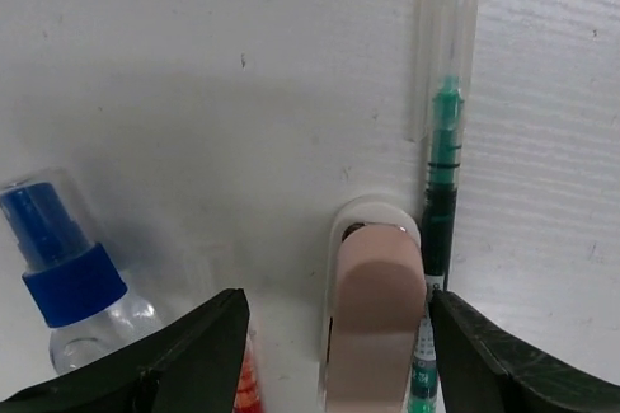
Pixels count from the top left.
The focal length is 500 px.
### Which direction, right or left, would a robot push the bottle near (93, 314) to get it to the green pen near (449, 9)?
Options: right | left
right

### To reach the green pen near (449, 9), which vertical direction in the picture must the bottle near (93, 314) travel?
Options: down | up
up

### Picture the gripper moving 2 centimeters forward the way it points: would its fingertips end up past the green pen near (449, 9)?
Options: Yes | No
No

